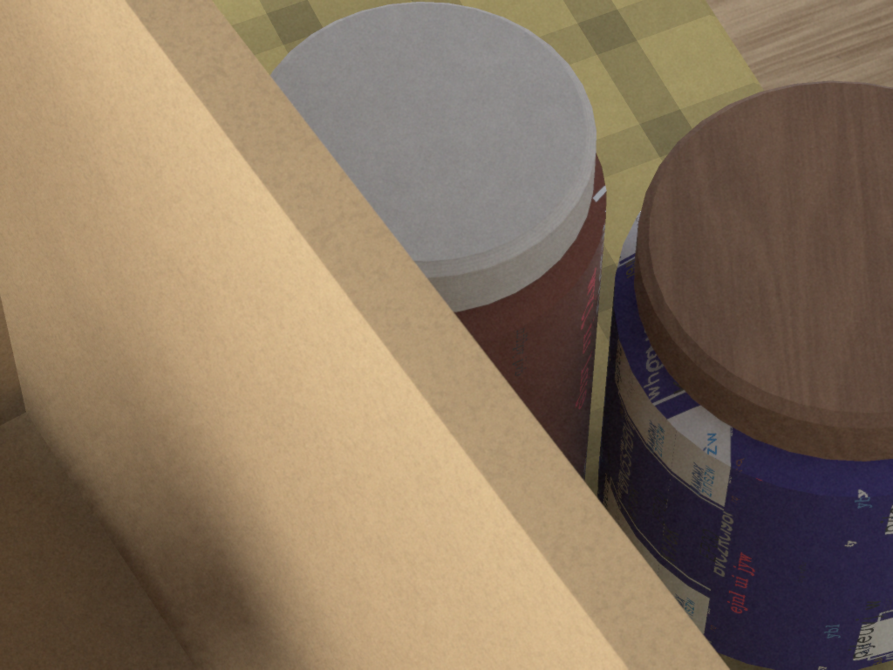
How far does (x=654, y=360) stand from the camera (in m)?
0.539

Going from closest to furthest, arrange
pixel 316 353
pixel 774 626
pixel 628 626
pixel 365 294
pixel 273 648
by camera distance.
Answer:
pixel 628 626, pixel 365 294, pixel 316 353, pixel 273 648, pixel 774 626

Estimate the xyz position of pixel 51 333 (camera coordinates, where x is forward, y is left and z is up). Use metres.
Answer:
(0.557, 0.075, 0.000)

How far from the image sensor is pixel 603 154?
66.4cm

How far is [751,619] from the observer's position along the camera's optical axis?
1.873 feet

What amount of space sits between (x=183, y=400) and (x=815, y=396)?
0.112 meters

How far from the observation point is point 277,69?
0.517 meters

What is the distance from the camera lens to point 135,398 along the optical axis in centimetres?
51.8

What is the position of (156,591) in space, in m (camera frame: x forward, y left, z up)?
(0.587, 0.058, -0.051)

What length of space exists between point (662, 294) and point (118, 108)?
0.131 metres

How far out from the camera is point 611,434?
572 mm

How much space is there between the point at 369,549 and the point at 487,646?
37 millimetres

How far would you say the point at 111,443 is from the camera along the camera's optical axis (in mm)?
557

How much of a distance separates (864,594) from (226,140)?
0.700 ft

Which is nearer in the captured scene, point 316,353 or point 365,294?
point 365,294

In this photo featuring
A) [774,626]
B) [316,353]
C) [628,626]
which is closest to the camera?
[628,626]

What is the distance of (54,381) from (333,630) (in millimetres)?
130

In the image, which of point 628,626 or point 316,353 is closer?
point 628,626

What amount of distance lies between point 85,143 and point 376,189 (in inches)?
2.36

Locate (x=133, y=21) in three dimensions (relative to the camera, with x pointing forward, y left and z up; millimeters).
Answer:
(403, 43, 43)

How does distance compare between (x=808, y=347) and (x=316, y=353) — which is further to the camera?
(x=808, y=347)

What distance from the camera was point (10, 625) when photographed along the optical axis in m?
0.593

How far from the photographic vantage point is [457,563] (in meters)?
0.388
